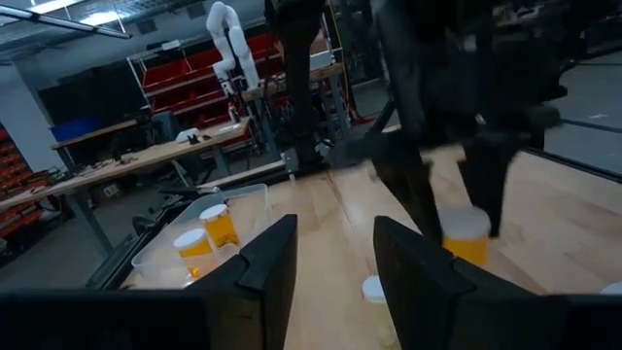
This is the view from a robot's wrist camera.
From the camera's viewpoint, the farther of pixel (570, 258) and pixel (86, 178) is pixel (86, 178).
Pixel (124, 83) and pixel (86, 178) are 2.75 m apart.
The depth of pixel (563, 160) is 0.50 m.
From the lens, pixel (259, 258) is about 0.07 m away.
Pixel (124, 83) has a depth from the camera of 4.20 m.
